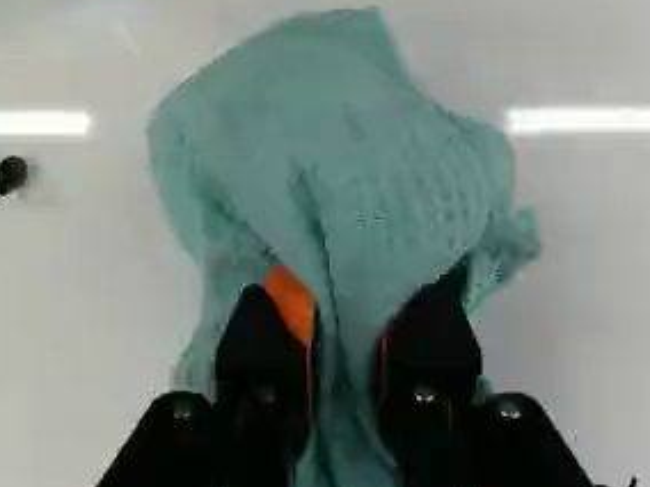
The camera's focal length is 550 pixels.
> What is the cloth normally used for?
Wiping or drying things
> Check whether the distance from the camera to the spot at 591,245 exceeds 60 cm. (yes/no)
No
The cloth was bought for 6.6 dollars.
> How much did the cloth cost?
6.6 dollars
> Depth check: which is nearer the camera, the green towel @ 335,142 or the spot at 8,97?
The green towel @ 335,142, it seems.
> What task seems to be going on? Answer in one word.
Folding
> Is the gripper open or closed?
The gripper is partly open, with cloth between its fingers.
